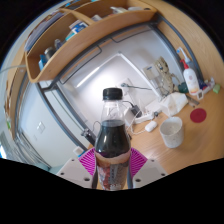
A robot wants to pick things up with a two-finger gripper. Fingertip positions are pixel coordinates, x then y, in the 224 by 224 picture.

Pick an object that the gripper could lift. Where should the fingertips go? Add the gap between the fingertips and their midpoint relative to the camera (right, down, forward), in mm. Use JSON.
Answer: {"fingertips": [[143, 129], [160, 124]], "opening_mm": 87, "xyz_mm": [183, 73, 376]}

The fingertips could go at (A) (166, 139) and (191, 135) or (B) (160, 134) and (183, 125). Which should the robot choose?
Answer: B

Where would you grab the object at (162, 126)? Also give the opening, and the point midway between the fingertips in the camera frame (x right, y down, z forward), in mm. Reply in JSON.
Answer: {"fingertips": [[160, 136], [184, 126]], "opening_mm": 90, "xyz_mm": [195, 66, 227]}

